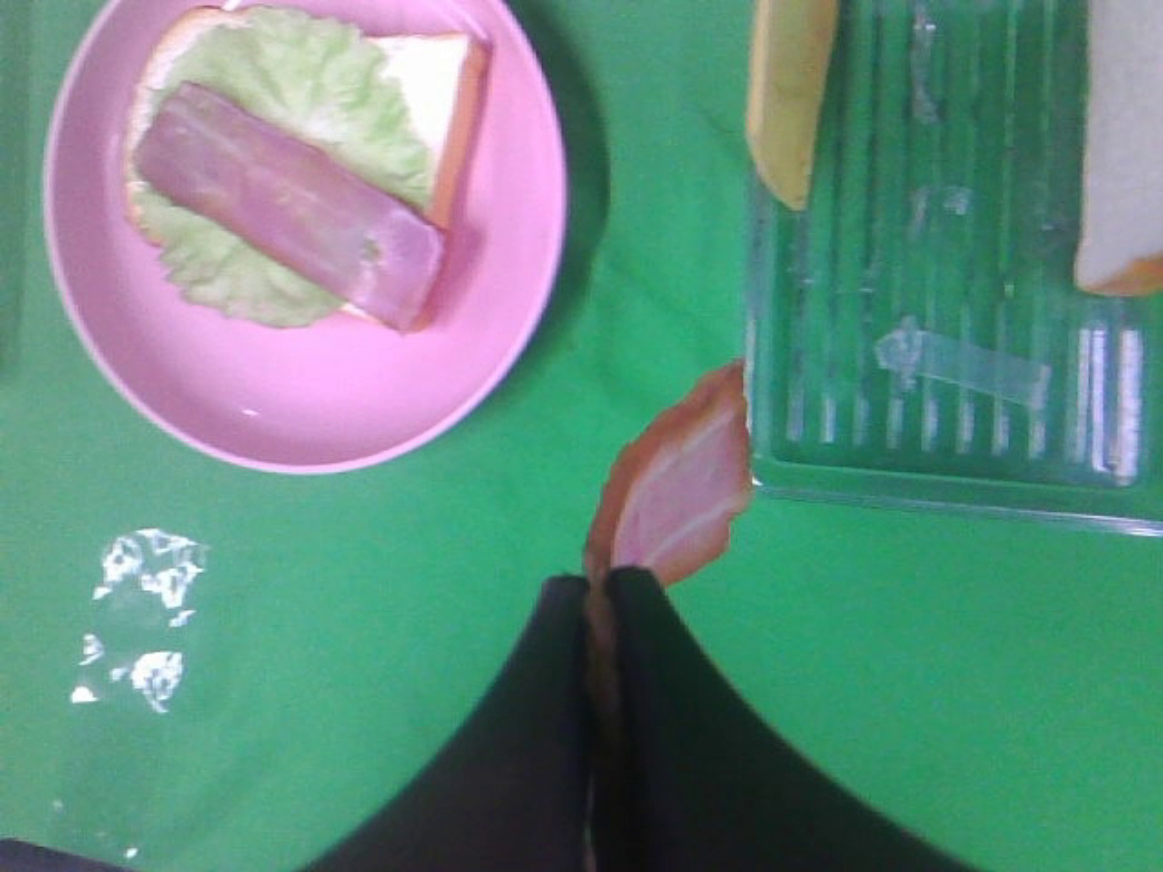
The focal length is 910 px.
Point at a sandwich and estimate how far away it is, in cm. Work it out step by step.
Position in the image: (297, 153)
Endpoints: (125, 143), (457, 193)
Apparent size = √((457 − 125)² + (193 − 143)²) = 336 px
True size ≈ 13.2 cm
Depth = focal length × true size / apparent size = 910 × 13.2 / 336 = 35.8 cm
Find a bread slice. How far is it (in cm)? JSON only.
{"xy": [1120, 249], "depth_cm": 26.1}
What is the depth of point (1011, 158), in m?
0.306
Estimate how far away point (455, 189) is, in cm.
34.2
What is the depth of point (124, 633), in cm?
38.9
